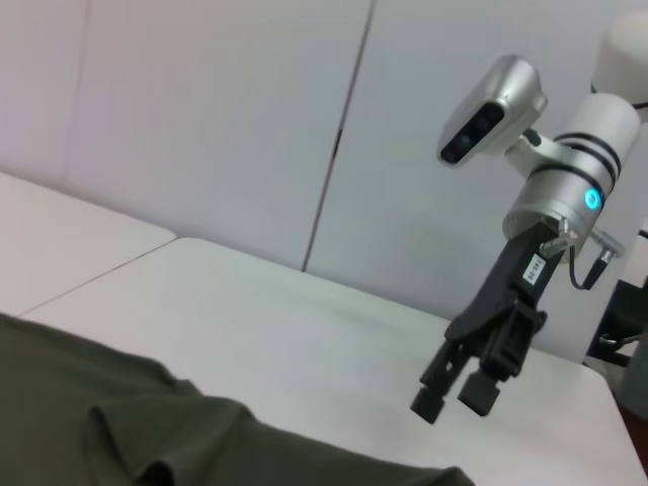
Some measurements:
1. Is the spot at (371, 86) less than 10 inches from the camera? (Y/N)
N.
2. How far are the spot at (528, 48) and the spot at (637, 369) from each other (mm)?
506
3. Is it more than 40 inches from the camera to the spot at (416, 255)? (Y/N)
N.
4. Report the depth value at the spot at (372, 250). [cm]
82
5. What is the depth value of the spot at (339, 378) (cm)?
60
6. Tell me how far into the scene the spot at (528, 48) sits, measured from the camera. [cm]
72
